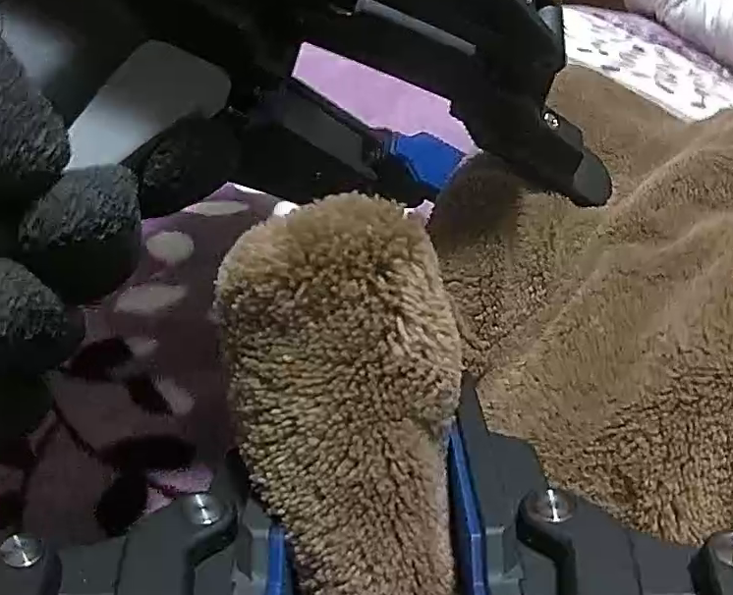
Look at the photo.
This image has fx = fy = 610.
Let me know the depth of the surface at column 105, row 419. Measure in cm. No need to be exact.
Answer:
16 cm.
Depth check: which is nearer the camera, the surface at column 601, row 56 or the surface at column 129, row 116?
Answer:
The surface at column 129, row 116.
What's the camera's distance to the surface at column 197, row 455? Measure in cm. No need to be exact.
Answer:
16 cm.
